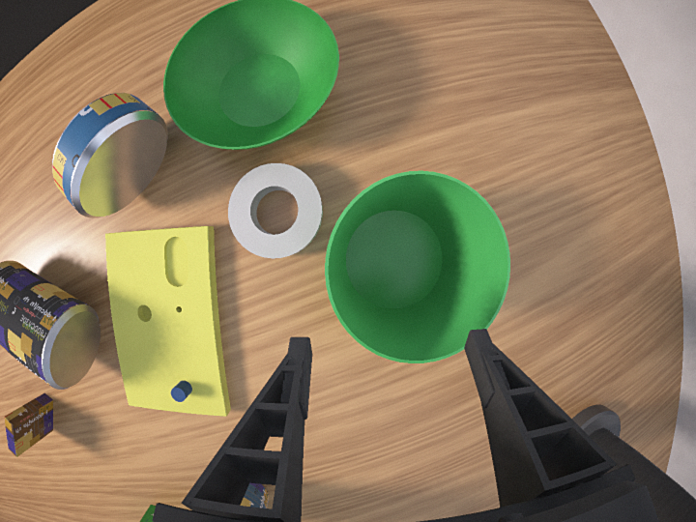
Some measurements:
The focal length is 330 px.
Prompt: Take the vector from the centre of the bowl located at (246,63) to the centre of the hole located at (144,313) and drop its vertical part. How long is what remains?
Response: 189 mm

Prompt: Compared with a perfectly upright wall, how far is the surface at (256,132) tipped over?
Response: 44 degrees

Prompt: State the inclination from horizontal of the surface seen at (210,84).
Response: 45 degrees

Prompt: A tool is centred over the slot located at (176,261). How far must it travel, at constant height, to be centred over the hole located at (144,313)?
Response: 50 mm

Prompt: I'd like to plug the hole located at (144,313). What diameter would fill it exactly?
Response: 13 mm

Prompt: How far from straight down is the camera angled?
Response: 5 degrees

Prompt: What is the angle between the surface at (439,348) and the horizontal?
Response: 86 degrees

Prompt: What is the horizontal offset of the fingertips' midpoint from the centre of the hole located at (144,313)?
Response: 165 mm

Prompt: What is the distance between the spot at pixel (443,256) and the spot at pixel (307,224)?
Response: 98 mm

